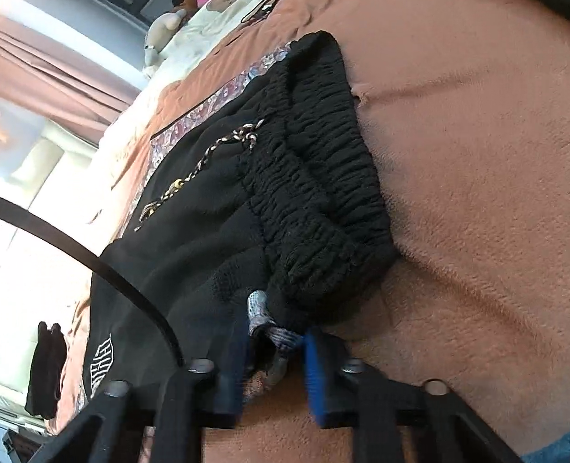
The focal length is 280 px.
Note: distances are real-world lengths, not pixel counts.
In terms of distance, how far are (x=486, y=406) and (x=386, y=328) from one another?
5.5 centimetres

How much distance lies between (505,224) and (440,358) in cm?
5.8

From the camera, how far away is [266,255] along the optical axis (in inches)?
5.76

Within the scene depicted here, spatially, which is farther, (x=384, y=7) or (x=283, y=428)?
(x=384, y=7)

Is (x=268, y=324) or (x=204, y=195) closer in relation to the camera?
(x=268, y=324)

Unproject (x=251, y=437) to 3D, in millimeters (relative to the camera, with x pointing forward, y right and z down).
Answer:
(126, -17, 109)

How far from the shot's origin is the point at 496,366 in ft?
0.243

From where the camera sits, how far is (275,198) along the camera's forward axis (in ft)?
0.515

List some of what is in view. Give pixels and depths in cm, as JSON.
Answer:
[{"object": "ribbed black waistband", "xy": [324, 216], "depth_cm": 13.3}]

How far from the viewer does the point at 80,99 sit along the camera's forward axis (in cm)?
113.6

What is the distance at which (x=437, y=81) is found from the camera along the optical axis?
14.6cm

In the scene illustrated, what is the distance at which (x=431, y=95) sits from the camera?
146 mm

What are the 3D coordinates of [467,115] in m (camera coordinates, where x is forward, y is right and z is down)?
(0.123, 0.097, -0.062)

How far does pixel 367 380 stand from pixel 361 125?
0.497ft

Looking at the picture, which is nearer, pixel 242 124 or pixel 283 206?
pixel 283 206

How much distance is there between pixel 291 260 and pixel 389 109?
117 millimetres

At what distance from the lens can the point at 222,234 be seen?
0.582ft

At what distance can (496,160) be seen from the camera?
0.104 meters
